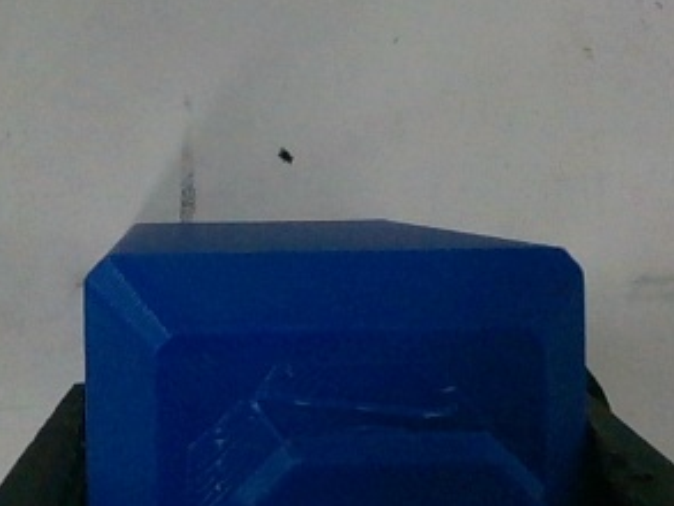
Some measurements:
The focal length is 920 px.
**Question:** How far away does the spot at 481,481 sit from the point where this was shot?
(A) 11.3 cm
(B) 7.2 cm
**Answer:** B

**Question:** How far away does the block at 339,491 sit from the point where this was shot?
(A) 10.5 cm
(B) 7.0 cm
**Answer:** B

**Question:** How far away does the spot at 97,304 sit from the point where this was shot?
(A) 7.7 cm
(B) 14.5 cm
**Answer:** A

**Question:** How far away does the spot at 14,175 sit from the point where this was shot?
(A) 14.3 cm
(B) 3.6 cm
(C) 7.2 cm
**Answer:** A

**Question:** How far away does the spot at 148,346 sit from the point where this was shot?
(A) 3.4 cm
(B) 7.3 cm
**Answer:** B

